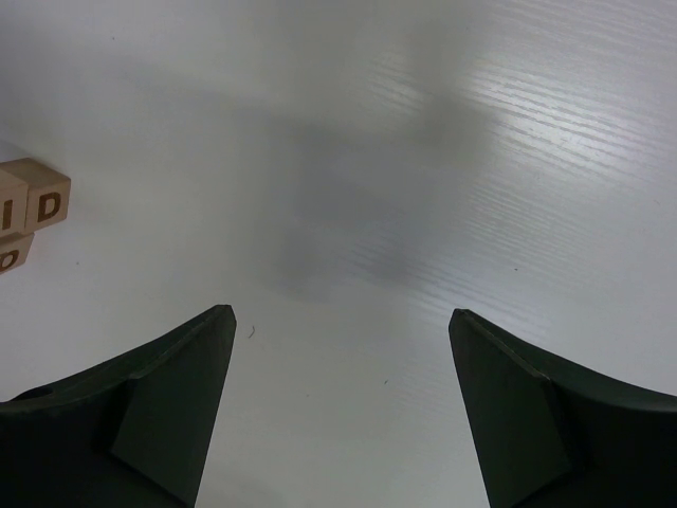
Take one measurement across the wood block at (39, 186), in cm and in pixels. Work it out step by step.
Actual size ≈ 4.1 cm
Edge pixels: (29, 158), (53, 224)
Size in pixels = √((53 − 29)² + (224 − 158)²) = 70 px
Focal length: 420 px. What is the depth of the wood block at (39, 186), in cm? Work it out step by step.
Depth = focal length × actual size / size in pixels = 420 × 4.1 / 70 = 24.6 cm
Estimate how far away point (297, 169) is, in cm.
21.9
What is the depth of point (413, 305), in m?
0.24
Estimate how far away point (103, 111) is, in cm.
22.8
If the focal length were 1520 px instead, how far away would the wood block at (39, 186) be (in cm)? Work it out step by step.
Depth = focal length × actual size / size in pixels = 1520 × 4.1 / 70 = 89.0 cm
